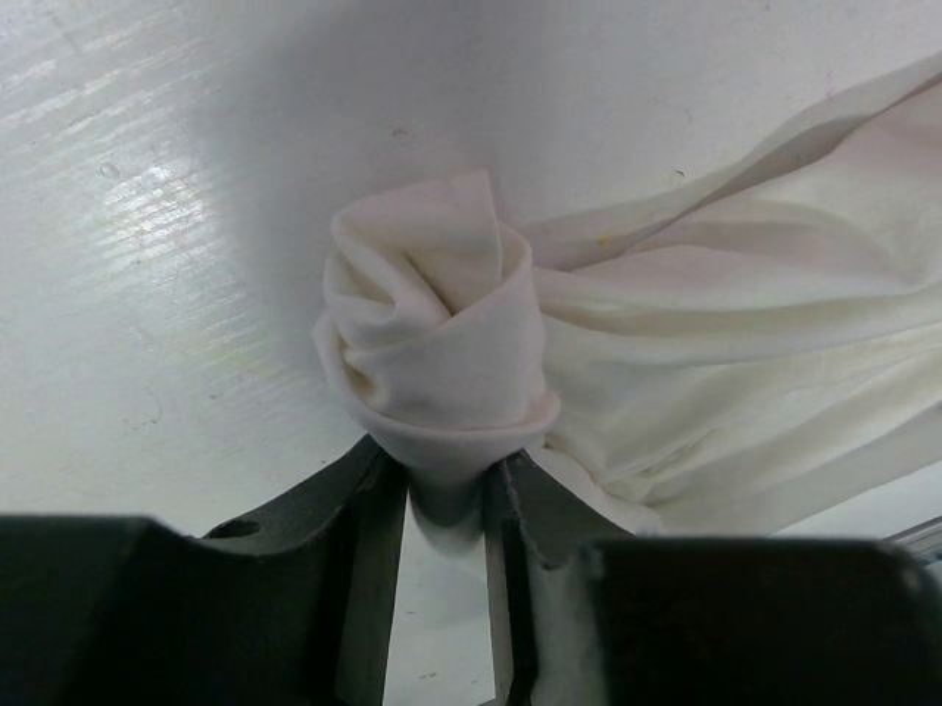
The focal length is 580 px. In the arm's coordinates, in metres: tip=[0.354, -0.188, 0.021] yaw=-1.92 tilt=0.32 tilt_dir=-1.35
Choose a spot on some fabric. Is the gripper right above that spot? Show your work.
Fabric: pixel (757, 341)
Going straight down, the gripper lands at: (445, 425)
Error right in the image ~ 0.081 m
Error up in the image ~ 0.017 m
Image right, in the arm's axes = (cos(yaw), sin(yaw)) = (cos(-1.92), sin(-1.92)) = (-0.342, -0.940)
Image up, in the arm's axes = (-sin(yaw), cos(yaw)) = (0.940, -0.342)
Move = error right * image right + error up * image up = 0.081 * (-0.342, -0.940) + 0.017 * (0.940, -0.342) = (-0.012, -0.082) m
New position = tip + move = (0.354, -0.188) + (-0.012, -0.082) = (0.342, -0.270) m
Distance to move = sqrt((-0.012)**2 + (-0.082)**2) = 0.083 m
Lined up (within 0.02 m)? 0.083 >= 0.02, so no
